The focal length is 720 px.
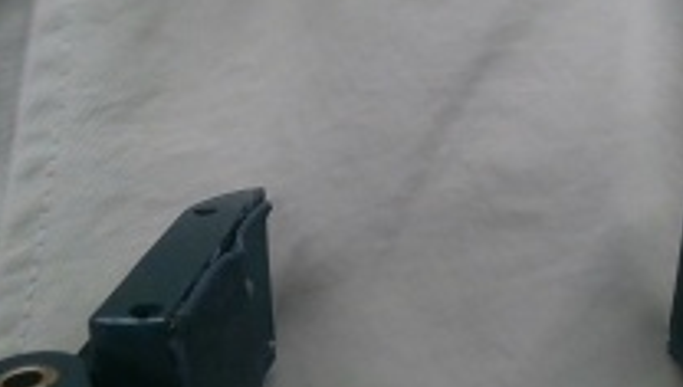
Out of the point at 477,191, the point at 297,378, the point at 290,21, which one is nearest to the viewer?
the point at 297,378

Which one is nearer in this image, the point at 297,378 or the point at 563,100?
the point at 297,378

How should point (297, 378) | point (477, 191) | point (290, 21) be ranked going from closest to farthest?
point (297, 378), point (477, 191), point (290, 21)

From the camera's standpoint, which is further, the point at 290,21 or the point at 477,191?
the point at 290,21

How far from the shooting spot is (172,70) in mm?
141

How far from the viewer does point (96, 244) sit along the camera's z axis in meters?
0.122

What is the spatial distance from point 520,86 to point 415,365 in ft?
0.187

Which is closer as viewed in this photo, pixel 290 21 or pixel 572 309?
pixel 572 309

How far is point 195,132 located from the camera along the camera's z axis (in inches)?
5.27

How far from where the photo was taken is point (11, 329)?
0.379ft

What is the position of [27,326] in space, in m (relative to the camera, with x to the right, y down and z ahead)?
(-0.048, 0.021, 0.114)

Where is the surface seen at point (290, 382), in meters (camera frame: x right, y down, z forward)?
(-0.007, 0.025, 0.096)

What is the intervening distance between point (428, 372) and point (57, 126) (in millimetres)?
79

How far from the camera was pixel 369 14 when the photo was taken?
14.4 cm

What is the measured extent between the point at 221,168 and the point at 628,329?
0.243 ft

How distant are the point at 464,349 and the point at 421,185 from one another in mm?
30

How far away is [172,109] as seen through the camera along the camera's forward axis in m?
0.136

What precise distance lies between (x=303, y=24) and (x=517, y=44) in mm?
43

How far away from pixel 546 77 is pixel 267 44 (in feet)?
0.181

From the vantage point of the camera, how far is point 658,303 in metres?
0.095

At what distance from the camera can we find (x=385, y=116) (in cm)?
13.3

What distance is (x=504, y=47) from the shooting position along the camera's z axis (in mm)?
139

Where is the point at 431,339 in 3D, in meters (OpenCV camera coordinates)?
(0.015, 0.024, 0.115)
